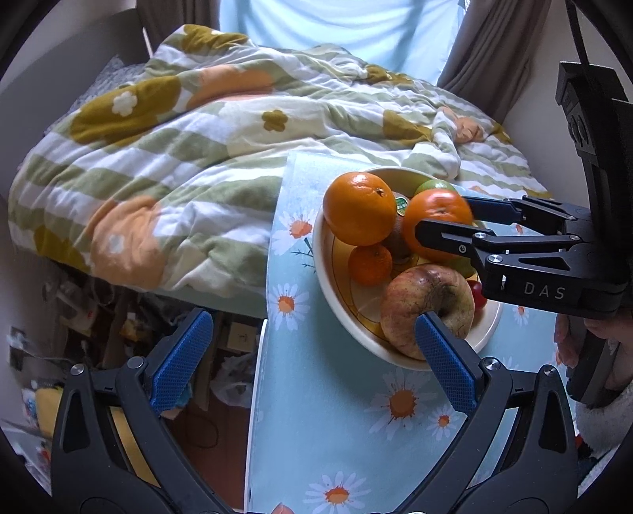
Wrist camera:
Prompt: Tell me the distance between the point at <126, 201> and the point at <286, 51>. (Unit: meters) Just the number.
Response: 0.969

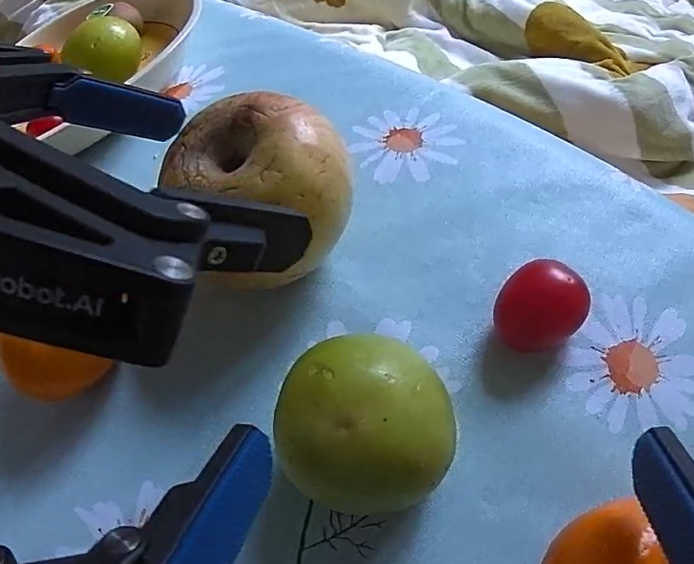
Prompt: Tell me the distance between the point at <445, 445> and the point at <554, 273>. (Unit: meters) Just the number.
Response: 0.073

